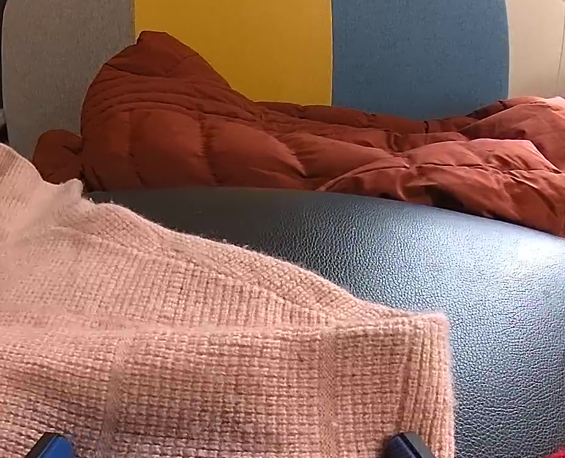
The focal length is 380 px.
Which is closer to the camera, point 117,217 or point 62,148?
point 117,217

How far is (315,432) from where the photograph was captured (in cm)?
9.4

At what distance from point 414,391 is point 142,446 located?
0.273 ft

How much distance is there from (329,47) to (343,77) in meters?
0.06

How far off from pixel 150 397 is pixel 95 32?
2.666ft

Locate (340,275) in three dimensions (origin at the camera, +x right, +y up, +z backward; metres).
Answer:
(0.029, -0.022, -0.186)

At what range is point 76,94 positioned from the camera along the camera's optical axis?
2.305 feet

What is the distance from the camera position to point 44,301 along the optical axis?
137 millimetres

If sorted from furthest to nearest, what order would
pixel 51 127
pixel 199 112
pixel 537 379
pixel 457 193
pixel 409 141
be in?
pixel 51 127 > pixel 409 141 > pixel 199 112 > pixel 457 193 > pixel 537 379

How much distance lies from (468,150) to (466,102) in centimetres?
45.0

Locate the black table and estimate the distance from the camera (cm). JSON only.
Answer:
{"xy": [504, 278], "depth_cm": 19.5}

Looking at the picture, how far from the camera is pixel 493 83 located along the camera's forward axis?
650 mm

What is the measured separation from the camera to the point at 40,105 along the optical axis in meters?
0.71

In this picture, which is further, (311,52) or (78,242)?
(311,52)

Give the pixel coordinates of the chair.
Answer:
[413, 21]

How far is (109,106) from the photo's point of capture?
1.502ft

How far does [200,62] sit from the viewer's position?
0.56 metres

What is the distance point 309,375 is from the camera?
10.5cm

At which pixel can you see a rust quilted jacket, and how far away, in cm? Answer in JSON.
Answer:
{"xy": [290, 142], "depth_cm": 40.6}

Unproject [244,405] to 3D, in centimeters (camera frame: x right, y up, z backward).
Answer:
(-1.0, -4.9, -9.6)

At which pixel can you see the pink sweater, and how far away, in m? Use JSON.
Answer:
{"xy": [167, 418], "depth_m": 0.091}
